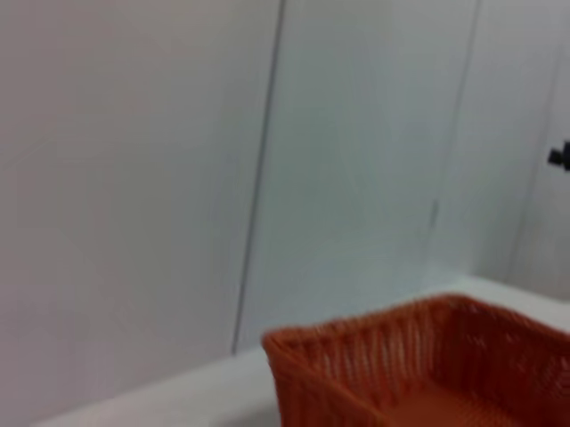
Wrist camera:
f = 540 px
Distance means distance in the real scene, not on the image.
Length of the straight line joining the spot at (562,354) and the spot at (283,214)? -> roughly 29 cm
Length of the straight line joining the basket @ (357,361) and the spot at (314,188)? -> roughly 21 cm
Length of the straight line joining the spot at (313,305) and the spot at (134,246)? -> roughly 28 cm
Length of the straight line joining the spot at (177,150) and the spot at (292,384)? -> roughly 21 cm
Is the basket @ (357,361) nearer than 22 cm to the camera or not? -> nope
